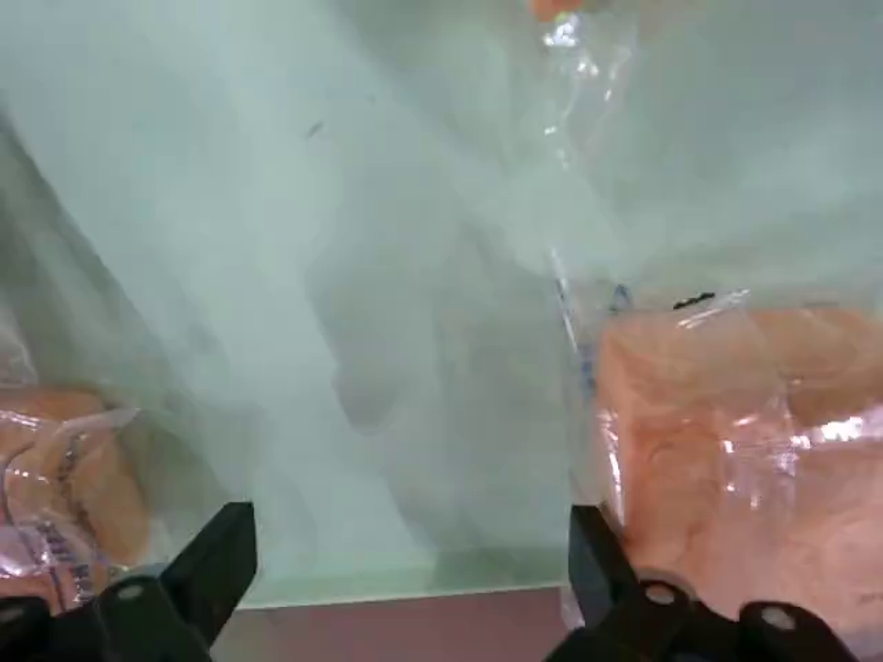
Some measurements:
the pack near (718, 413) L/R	right
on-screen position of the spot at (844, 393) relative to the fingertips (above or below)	above
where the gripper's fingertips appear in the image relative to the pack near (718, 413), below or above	below
